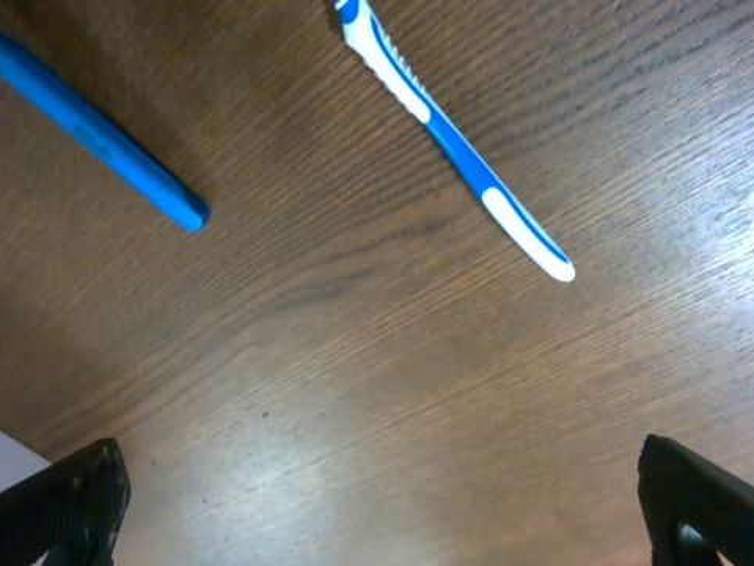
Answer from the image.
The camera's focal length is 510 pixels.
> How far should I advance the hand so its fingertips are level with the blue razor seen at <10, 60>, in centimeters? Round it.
about 10 centimeters
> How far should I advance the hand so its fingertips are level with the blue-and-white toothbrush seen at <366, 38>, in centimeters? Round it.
about 10 centimeters
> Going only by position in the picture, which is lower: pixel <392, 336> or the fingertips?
the fingertips
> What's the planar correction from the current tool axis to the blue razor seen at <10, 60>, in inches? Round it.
left by 5 inches, then up by 3 inches
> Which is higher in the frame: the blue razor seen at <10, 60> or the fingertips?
the blue razor seen at <10, 60>
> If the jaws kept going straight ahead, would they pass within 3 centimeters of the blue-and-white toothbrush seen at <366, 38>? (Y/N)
N
